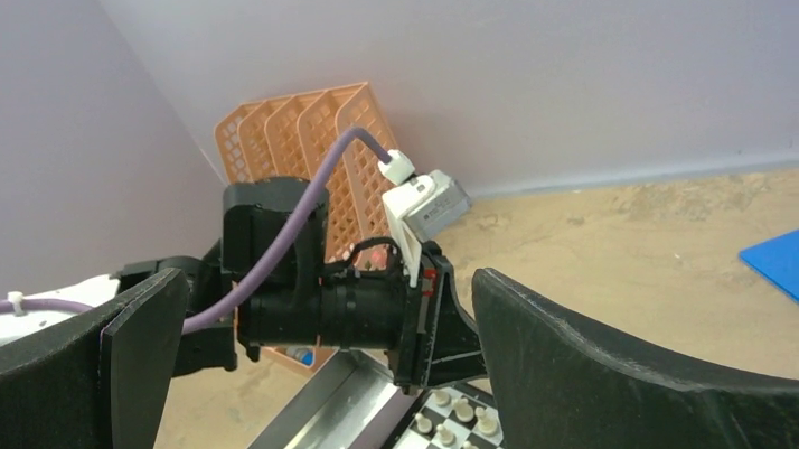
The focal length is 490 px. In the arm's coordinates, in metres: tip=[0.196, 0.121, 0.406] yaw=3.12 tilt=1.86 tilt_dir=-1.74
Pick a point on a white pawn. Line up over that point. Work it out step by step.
White pawn: at (424, 424)
Where the gripper would land: below the picture
Gap right in the picture ~ -0.076 m
Gap up in the picture ~ 0.208 m
Picture right, in the arm's axes = (cos(yaw), sin(yaw)) = (cos(3.12), sin(3.12)) = (-1.000, 0.022)
Picture up, in the arm's axes = (-sin(yaw), cos(yaw)) = (-0.022, -1.000)
Move = gap right * picture right + gap up * picture up = -0.076 * (-1.000, 0.022) + 0.208 * (-0.022, -1.000) = (0.071, -0.210) m
New position = tip + move = (0.196, 0.121) + (0.071, -0.210) = (0.267, -0.089) m
Distance to move = sqrt(0.071**2 + (-0.210)**2) = 0.222 m
Lined up before the move (within 0.02 m)? 0.222 >= 0.02, so no
